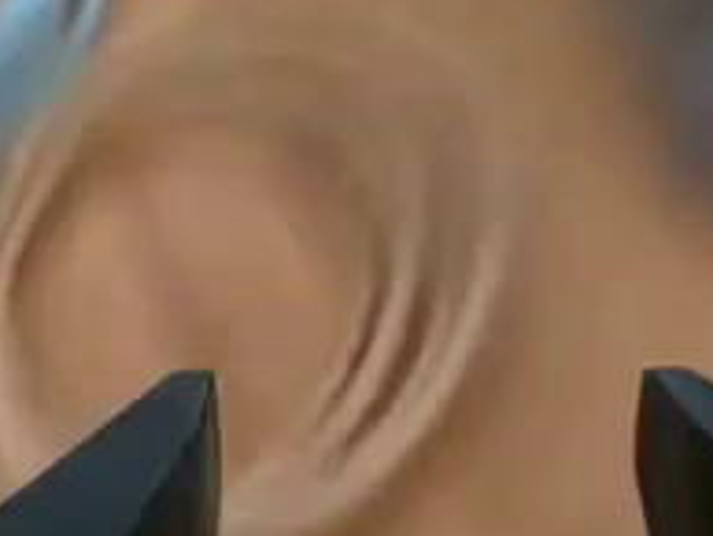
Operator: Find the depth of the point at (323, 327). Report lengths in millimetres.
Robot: Approx. 280 mm.
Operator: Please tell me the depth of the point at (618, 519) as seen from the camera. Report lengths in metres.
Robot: Approx. 0.245 m.
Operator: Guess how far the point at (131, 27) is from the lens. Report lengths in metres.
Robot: Approx. 0.338 m.
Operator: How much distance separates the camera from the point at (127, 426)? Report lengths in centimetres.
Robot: Approx. 9.3 cm.
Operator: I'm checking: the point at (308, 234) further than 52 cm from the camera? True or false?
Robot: False.
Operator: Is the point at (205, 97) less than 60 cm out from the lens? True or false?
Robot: True.
